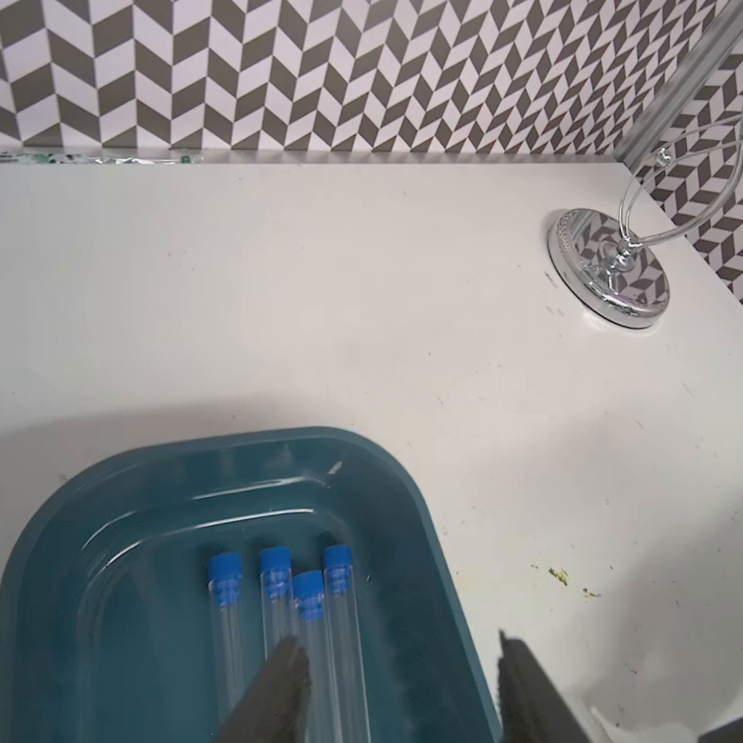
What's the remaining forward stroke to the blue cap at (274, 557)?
About 127 mm.
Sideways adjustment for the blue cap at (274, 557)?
53 mm to the left.
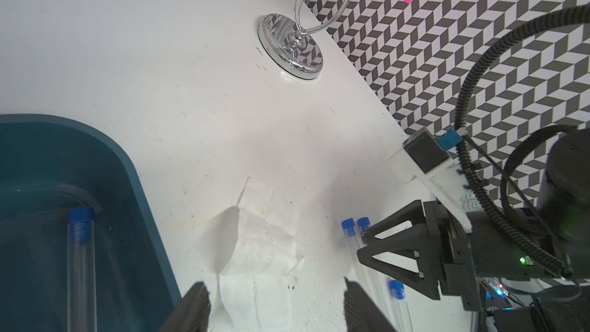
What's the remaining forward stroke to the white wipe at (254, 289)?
About 90 mm.
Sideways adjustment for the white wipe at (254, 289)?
8 mm to the left.
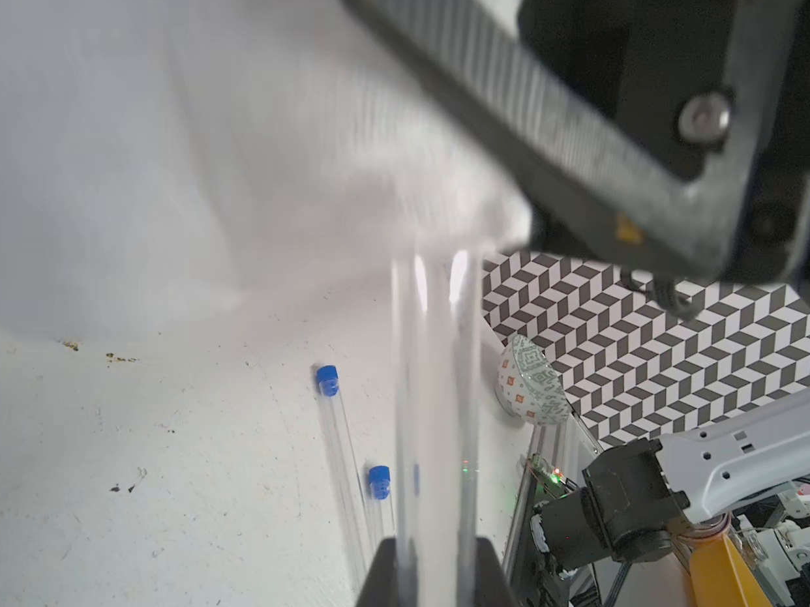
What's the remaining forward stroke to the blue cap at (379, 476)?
About 179 mm.
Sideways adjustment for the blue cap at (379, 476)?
25 mm to the left.
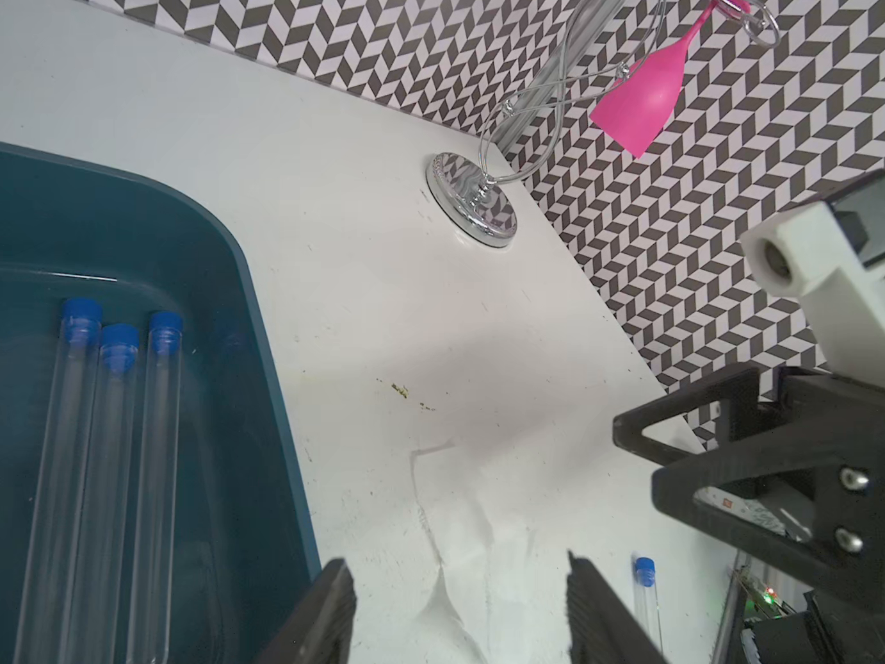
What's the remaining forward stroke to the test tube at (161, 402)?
About 126 mm.
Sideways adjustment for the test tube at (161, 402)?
149 mm to the left.
